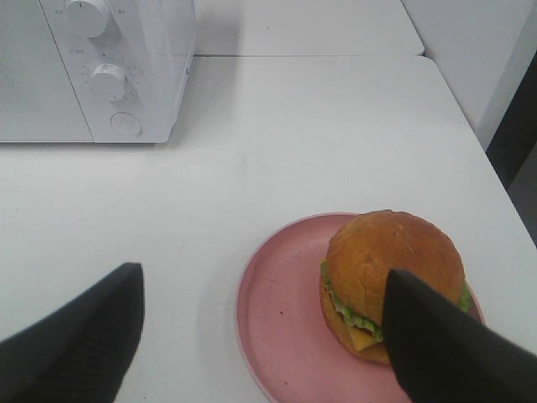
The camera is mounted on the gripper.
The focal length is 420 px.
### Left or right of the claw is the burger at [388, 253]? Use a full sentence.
The side of the gripper that the burger at [388, 253] is on is the right.

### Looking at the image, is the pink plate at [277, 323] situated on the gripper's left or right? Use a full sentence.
Measured against the claw, the pink plate at [277, 323] lies right.

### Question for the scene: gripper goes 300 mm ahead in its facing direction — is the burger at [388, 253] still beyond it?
no

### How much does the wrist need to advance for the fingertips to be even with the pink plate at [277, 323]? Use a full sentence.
Along where the gripper points, the separation between its tips and the pink plate at [277, 323] is 20 cm.

